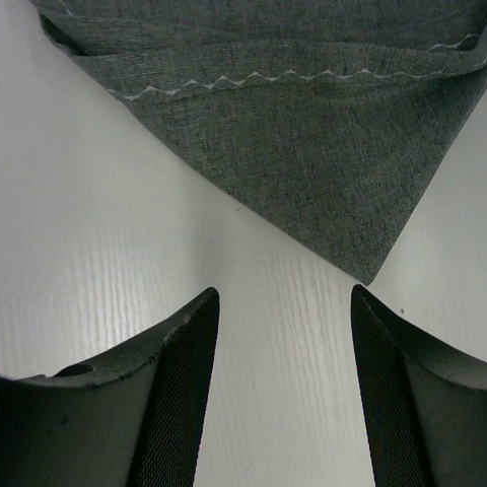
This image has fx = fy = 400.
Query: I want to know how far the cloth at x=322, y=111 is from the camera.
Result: 260 mm.
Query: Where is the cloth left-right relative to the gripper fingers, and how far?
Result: Right: 26 mm.
